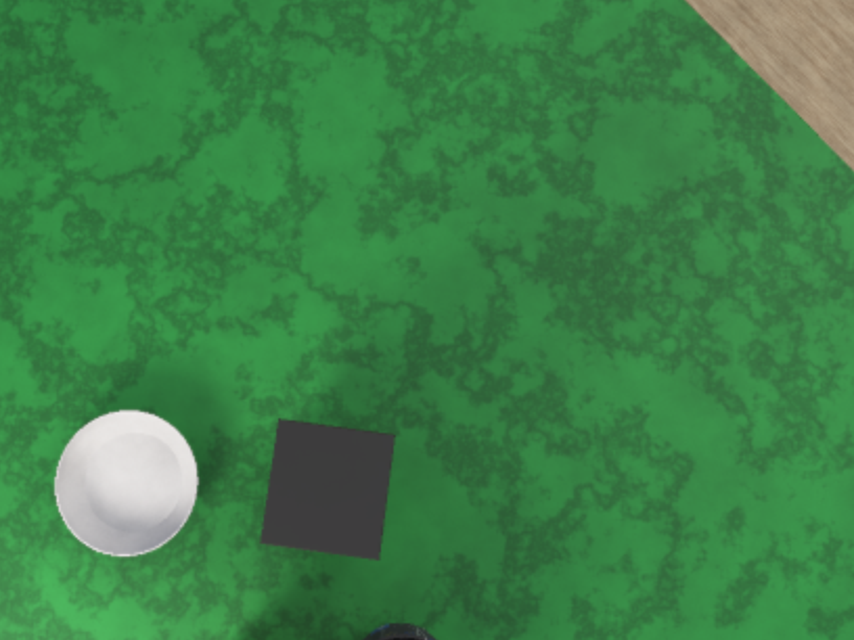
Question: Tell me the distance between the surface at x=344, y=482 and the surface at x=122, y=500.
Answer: 29 centimeters

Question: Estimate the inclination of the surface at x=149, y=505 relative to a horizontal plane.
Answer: 0°

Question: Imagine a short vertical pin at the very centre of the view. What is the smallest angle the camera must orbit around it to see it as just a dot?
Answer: 8°

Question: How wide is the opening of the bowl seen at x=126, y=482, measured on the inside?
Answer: 12 centimeters

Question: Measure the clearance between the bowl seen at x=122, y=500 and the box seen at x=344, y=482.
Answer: 7 centimeters

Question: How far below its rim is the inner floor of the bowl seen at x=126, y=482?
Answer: 3 centimeters

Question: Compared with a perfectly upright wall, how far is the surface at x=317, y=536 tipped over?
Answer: 90°

